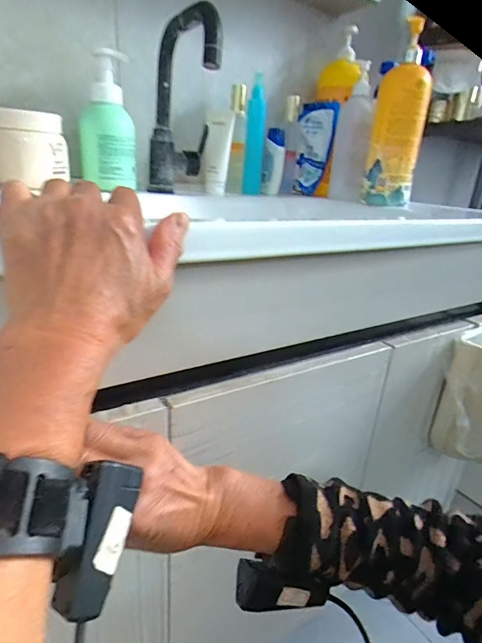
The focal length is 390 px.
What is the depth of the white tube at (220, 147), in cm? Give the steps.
Opposite edges: (221, 110), (212, 195)
True size ≈ 15.7 cm
Size in pixels = √((221 - 212)² + (195 - 110)²) = 85 px
Distance = focal length × true size / size in pixels = 390 × 15.7 / 85 = 72.0 cm
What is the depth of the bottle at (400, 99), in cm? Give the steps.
Opposite edges: (418, 15), (380, 205)
True size ≈ 32.7 cm
Size in pixels = √((418 - 380)² + (205 - 15)²) = 194 px
Distance = focal length × true size / size in pixels = 390 × 32.7 / 194 = 65.7 cm
